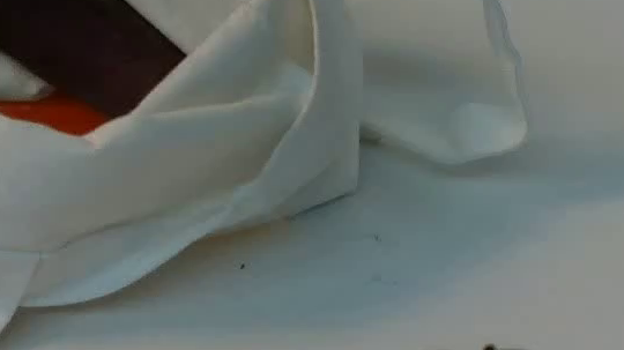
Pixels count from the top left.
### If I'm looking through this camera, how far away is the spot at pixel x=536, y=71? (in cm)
51.9 cm

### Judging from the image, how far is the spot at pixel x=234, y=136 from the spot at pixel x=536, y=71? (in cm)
22.6 cm

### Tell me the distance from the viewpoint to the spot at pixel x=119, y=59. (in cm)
40.3 cm

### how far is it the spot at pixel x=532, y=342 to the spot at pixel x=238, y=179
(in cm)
11.4 cm

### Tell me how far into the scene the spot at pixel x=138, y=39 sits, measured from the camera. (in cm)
40.2 cm

